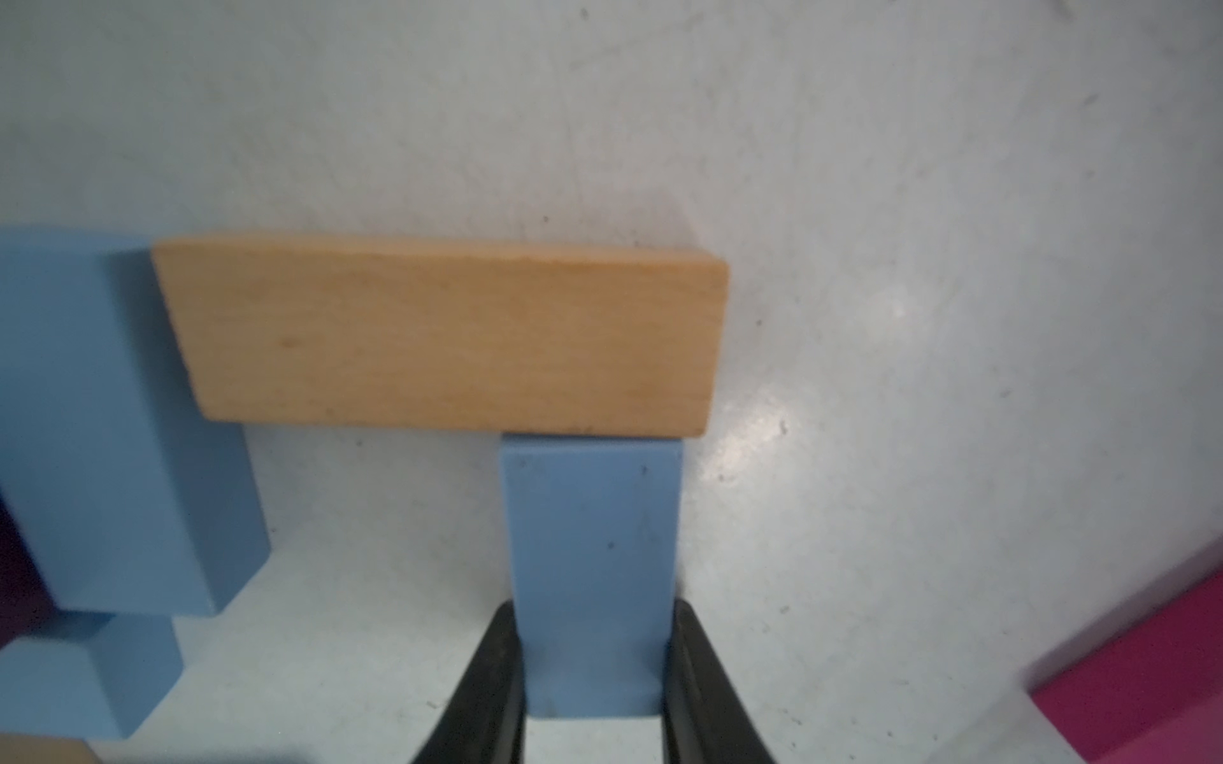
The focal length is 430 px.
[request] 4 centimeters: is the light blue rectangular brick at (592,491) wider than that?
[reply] No
